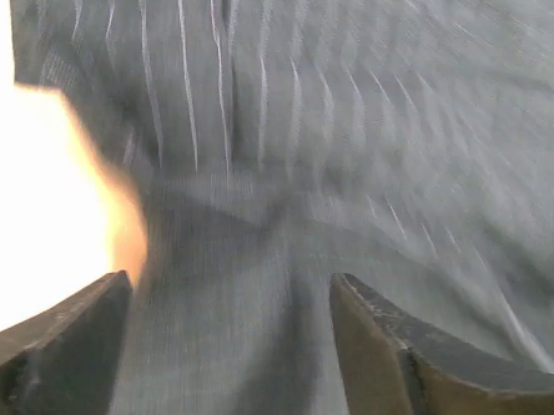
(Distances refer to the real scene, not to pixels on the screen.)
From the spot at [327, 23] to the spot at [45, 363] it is 17.3 cm.
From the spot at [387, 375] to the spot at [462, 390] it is 3.1 cm.
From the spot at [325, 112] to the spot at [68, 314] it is 14.3 cm.
